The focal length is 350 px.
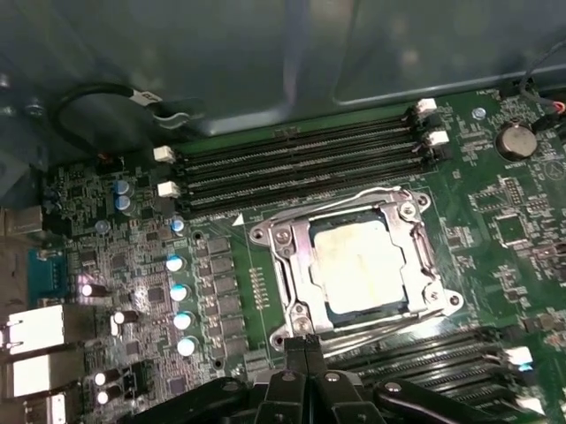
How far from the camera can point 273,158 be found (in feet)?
0.654

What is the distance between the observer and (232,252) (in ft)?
0.617

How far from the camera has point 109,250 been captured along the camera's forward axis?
0.612 ft

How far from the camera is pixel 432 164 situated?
199 mm

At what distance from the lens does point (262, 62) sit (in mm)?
159

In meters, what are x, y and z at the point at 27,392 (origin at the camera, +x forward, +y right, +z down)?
(0.143, -0.104, 0.073)

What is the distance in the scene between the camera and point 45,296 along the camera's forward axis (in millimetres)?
174

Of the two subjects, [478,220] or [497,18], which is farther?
[478,220]

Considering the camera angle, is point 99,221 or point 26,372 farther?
point 99,221

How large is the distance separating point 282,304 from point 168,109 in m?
0.115

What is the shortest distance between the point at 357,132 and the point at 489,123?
83mm

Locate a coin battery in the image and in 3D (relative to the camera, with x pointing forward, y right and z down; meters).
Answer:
(515, 140), at (0.202, 0.136, -0.044)

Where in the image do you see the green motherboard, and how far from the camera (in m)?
(225,292), 0.179 m

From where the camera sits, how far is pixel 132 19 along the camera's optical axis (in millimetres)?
123

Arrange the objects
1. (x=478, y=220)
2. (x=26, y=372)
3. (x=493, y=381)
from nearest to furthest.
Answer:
1. (x=26, y=372)
2. (x=493, y=381)
3. (x=478, y=220)

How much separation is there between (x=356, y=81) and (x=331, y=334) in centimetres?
13.2

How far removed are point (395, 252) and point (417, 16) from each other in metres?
0.110

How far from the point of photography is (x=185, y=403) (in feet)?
0.318

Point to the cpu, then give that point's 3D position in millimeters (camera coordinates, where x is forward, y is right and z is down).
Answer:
(363, 266), at (180, 42, 26)

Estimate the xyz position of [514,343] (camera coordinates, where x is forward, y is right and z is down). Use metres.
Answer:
(0.163, 0.109, 0.060)
